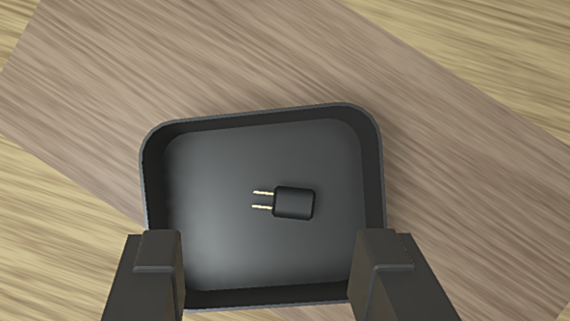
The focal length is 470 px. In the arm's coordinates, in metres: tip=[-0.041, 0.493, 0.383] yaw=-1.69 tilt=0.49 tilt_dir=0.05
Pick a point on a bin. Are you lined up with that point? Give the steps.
Bin: at (246, 240)
Spot straight below the gripper: (269, 208)
Gap right in the image ≈ -0.020 m
Gap up in the image ≈ -0.031 m
Image right, in the arm's axes = (cos(yaw), sin(yaw)) = (cos(-1.69), sin(-1.69)) = (-0.119, -0.993)
Image up, in the arm's axes = (-sin(yaw), cos(yaw)) = (0.993, -0.119)
Move = gap right × image right + gap up × image up = -0.020 × (-0.119, -0.993) + (-0.031) × (0.993, -0.119) = (-0.028, 0.024) m
Target = tip + move = (-0.041, 0.493) + (-0.028, 0.024) = (-0.069, 0.517) m
Length of the move = √((-0.028)² + 0.024²) = 0.037 m
Lined up (within 0.02 m)? 0.037 ≥ 0.02, so no
